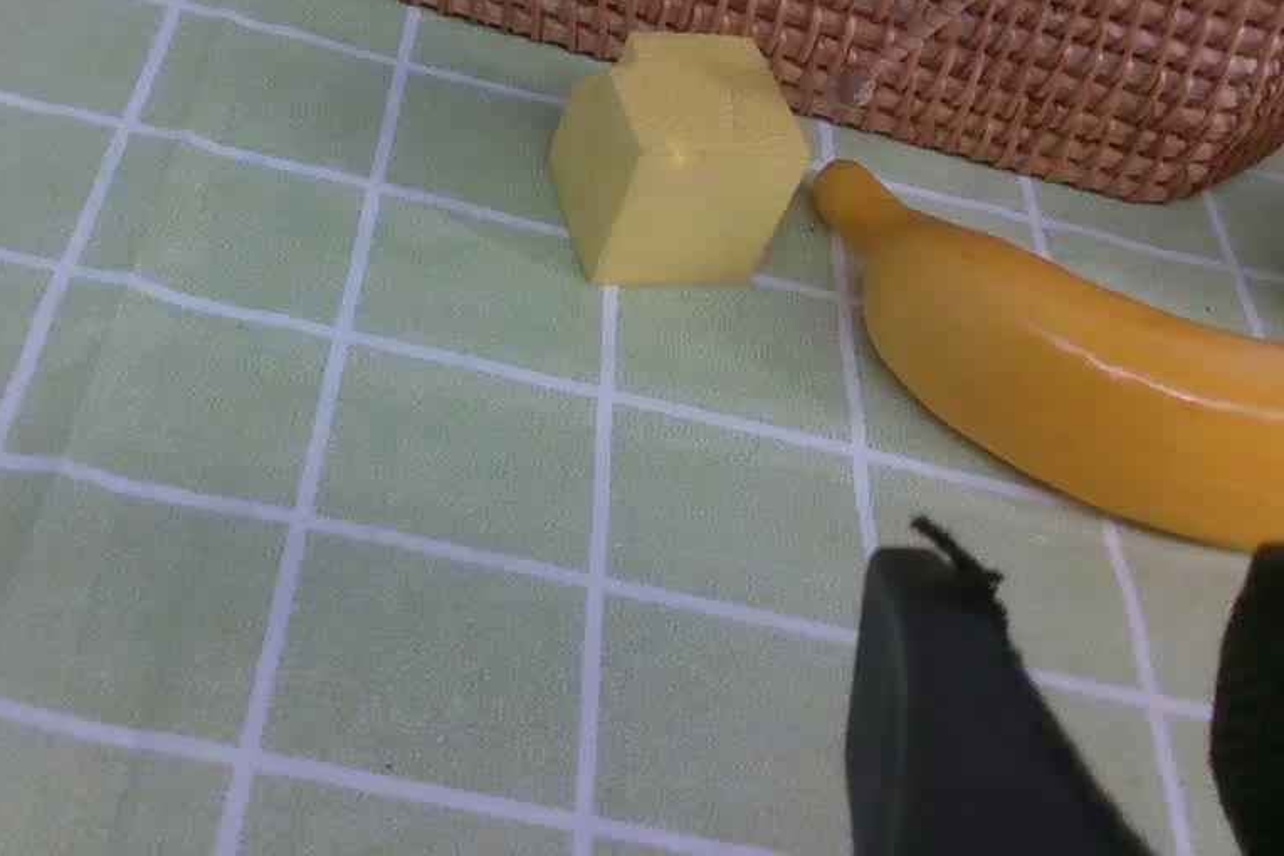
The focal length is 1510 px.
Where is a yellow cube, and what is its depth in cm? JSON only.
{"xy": [679, 152], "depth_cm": 25.4}
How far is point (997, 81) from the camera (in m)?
0.311
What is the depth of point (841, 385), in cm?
27.9
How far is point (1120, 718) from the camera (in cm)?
24.2
